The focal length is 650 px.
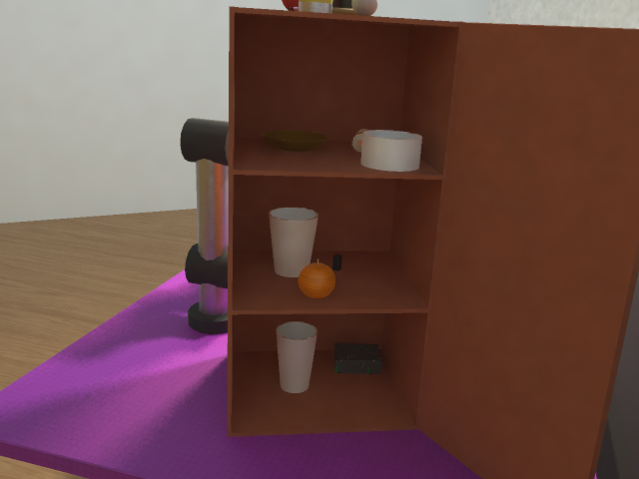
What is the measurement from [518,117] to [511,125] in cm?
1.5

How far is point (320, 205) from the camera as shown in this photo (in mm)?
1247

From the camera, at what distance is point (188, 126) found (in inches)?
50.99

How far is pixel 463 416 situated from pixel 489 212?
329 millimetres

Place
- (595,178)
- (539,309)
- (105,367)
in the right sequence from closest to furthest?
(595,178)
(539,309)
(105,367)

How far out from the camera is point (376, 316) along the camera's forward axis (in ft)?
4.386

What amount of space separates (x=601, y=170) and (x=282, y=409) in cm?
66.8

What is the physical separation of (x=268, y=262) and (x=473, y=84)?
19.89 inches

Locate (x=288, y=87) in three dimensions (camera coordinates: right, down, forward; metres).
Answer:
(-0.057, -0.274, 1.171)

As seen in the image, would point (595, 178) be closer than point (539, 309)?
Yes

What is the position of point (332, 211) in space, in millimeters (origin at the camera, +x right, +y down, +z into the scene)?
(26, -55, 1254)

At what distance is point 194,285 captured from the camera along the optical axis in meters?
1.660

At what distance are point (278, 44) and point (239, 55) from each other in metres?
0.071

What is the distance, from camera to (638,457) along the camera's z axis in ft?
3.210

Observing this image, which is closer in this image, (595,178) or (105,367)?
(595,178)

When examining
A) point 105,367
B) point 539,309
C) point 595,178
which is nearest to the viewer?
point 595,178

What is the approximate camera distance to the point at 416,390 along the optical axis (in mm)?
1093

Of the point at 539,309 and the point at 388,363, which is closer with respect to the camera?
the point at 539,309

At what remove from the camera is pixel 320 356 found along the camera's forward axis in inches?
51.92

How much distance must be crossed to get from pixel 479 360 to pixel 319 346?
459 millimetres

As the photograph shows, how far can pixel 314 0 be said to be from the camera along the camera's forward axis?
934 millimetres

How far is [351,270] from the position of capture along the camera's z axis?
1.179m

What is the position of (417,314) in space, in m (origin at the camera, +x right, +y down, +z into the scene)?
(0.166, 0.128, 1.091)
